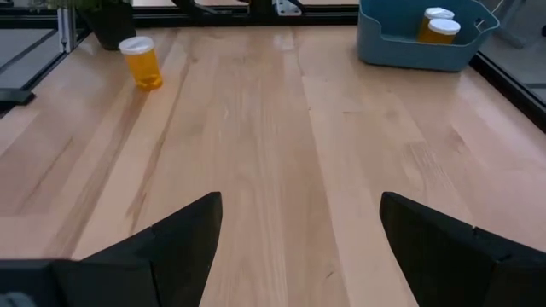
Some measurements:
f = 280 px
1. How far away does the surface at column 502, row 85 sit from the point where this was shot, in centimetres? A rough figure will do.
Approximately 41 cm.
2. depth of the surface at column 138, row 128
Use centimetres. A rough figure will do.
It's 36 cm away.
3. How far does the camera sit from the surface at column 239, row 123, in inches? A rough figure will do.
14 in, roughly.
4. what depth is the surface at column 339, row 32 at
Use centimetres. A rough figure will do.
About 57 cm.
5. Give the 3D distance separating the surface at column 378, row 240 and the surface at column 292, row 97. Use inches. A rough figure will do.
Approximately 9 in.
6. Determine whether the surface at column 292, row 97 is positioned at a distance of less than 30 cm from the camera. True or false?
False.
